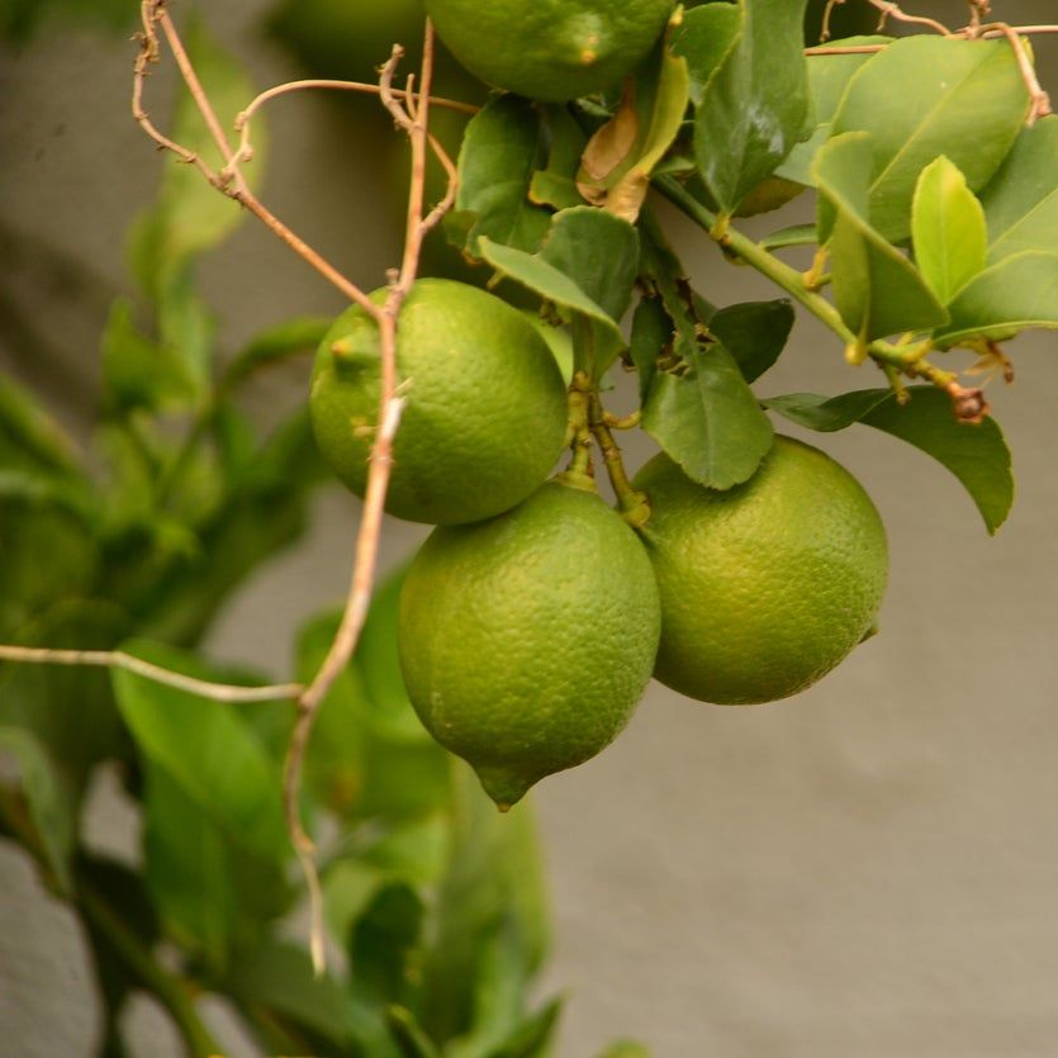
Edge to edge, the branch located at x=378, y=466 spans 4 millimetres.
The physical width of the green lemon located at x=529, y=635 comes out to 58 millimetres.
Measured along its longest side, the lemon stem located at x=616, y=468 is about 34 millimetres.
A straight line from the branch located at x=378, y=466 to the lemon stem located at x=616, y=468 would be 91 millimetres long.
